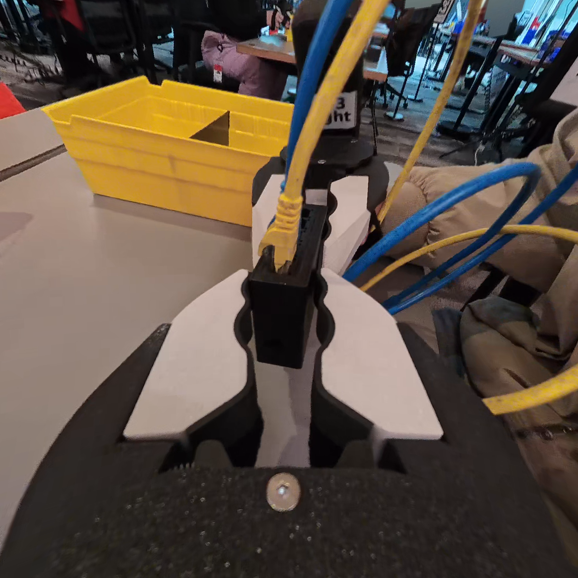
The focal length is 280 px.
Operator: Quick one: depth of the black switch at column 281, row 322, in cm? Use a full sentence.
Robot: The depth of the black switch at column 281, row 322 is 10.7 centimeters.
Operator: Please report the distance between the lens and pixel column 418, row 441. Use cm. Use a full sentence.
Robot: The z-distance from the camera to pixel column 418, row 441 is 6.0 centimeters.
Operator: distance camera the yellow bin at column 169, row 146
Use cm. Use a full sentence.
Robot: Measured from the camera, the yellow bin at column 169, row 146 is 31.9 centimeters away.
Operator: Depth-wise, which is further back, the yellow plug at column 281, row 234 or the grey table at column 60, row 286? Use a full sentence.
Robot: For the yellow plug at column 281, row 234 versus the grey table at column 60, row 286, the deeper object is the grey table.
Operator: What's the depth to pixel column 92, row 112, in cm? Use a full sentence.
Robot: The estimated depth of pixel column 92, row 112 from the camera is 37.1 centimeters.
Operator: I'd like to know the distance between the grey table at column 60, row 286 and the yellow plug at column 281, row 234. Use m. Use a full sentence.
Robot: The actual distance between the grey table at column 60, row 286 and the yellow plug at column 281, row 234 is close to 0.288 meters.
